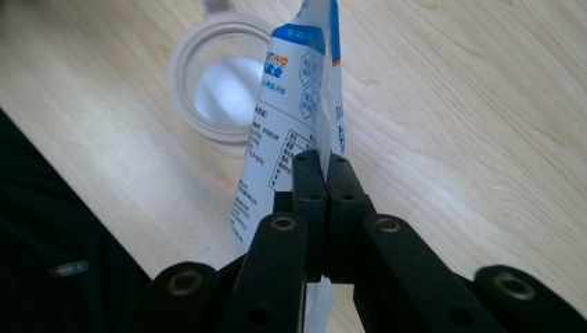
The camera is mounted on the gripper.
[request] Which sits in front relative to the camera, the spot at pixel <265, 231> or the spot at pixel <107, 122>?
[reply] the spot at pixel <265, 231>
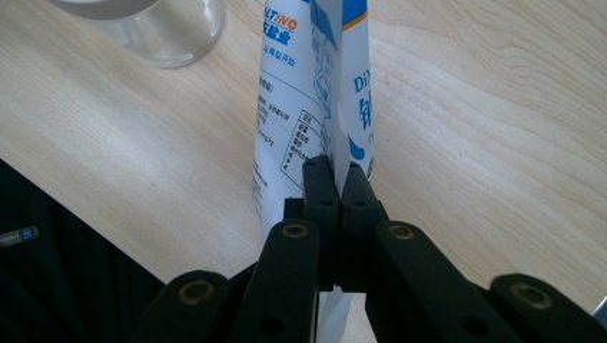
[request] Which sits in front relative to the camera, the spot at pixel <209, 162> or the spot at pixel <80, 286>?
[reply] the spot at pixel <209, 162>
